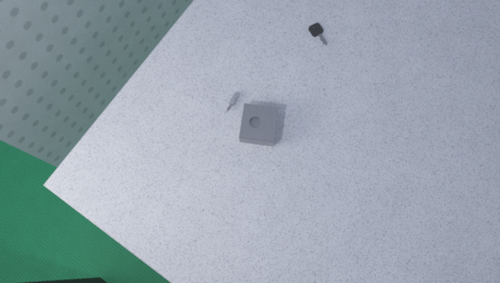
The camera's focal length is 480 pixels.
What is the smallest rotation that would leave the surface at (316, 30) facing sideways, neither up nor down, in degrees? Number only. 90
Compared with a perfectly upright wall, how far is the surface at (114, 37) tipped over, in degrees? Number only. 0
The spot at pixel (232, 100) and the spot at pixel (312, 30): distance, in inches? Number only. 8
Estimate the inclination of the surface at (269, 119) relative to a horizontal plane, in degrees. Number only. 0
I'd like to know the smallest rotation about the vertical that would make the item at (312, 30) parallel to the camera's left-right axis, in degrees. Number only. 61
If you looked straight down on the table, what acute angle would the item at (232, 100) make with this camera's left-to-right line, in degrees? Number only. 62
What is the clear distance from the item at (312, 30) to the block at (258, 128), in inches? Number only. 6
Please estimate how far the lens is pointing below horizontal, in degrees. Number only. 75
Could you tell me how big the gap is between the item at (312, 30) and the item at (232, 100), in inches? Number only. 7
